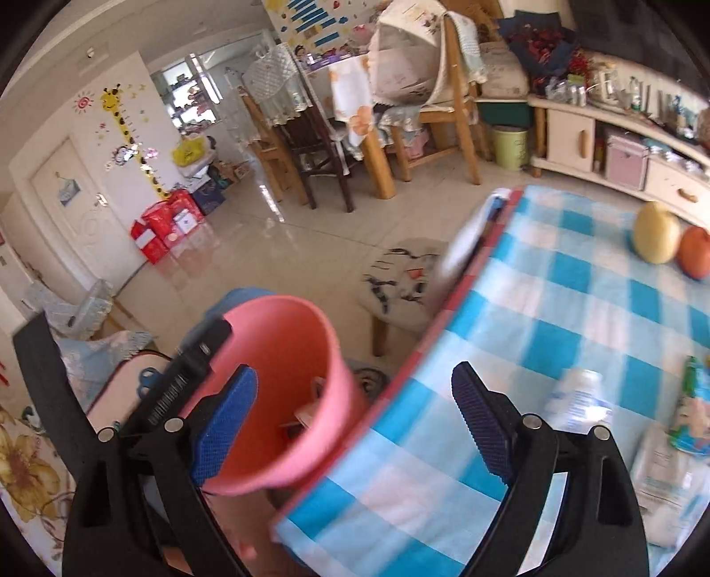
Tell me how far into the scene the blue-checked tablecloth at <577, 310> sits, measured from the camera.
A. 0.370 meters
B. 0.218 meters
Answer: B. 0.218 meters
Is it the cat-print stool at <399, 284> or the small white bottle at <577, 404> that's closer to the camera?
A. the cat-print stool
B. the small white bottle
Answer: B. the small white bottle
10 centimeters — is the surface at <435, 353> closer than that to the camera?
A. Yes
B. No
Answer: B. No
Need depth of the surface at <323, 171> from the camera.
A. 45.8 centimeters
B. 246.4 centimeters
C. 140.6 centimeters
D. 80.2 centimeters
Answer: C. 140.6 centimeters
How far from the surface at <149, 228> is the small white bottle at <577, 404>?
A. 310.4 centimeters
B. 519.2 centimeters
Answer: A. 310.4 centimeters
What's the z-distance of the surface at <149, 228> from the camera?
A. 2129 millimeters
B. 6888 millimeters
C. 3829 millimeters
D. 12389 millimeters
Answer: A. 2129 millimeters
